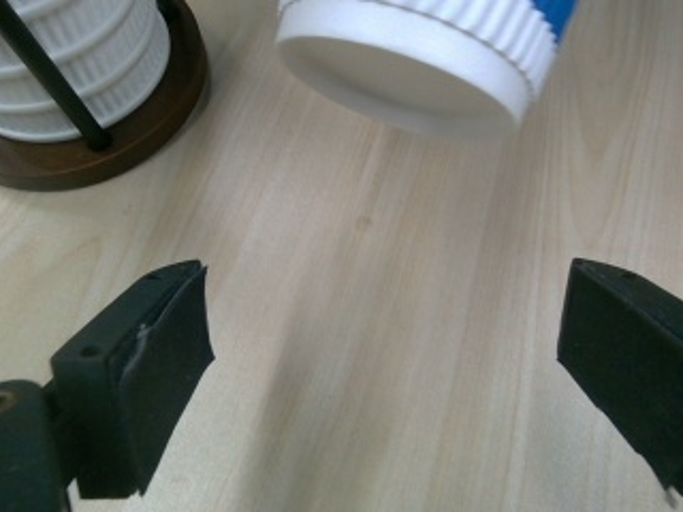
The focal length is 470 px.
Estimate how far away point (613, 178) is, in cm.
18.0
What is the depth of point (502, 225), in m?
0.17
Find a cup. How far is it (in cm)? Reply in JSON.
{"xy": [434, 65], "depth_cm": 8.0}
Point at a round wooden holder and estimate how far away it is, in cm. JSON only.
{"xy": [26, 165], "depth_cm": 16.0}
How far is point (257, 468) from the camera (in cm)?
13.6
